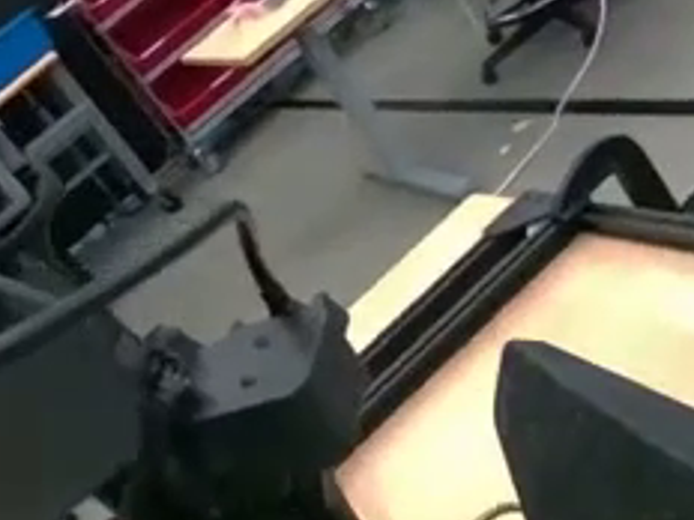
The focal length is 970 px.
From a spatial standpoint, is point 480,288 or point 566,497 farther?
point 480,288

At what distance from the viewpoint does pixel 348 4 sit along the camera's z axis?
5.04 metres

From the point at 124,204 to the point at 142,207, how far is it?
8.9 centimetres

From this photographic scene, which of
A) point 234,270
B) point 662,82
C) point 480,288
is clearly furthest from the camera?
point 234,270

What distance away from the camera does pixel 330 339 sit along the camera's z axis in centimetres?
32.8

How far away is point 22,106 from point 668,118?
9.128 ft

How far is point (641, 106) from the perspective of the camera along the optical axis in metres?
2.81

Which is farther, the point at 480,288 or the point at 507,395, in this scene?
the point at 480,288

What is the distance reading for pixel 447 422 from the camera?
770 millimetres

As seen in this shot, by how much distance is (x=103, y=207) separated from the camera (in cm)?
452.9

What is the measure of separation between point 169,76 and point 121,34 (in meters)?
0.29

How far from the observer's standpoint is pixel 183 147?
454.4 centimetres

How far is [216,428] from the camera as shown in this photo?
1.031ft

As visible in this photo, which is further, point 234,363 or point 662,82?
point 662,82

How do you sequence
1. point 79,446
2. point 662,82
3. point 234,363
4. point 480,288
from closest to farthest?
1. point 79,446
2. point 234,363
3. point 480,288
4. point 662,82

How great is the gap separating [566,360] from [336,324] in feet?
0.77

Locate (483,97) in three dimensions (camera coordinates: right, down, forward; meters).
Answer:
(0.440, -0.556, 3.433)

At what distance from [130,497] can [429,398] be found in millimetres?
505

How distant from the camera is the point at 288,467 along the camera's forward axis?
323 mm

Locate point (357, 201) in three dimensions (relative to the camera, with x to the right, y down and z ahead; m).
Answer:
(0.020, -0.201, 3.392)

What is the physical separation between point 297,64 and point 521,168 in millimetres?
2221

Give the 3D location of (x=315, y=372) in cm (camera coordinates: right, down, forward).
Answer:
(-1.1, 3.5, 31.4)

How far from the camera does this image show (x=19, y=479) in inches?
9.80
